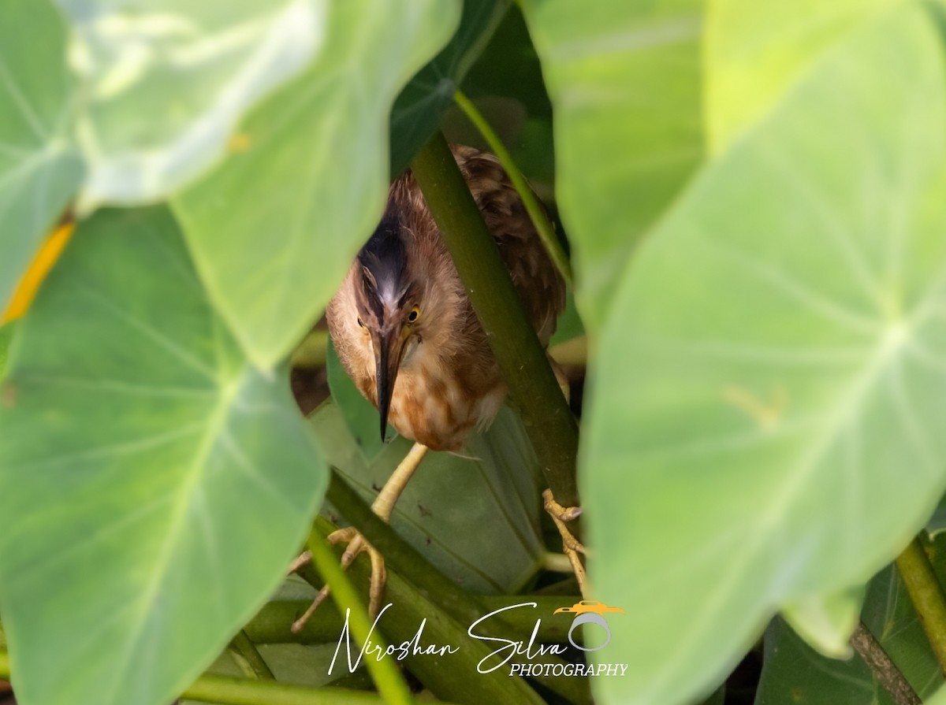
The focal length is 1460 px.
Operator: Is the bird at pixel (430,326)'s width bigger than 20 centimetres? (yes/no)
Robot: No.
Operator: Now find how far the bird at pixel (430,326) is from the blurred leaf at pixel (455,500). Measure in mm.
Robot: 83 millimetres.
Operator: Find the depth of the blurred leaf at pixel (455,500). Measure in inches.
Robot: 23.7 inches.
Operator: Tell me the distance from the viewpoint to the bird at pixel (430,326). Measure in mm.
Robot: 640 millimetres.
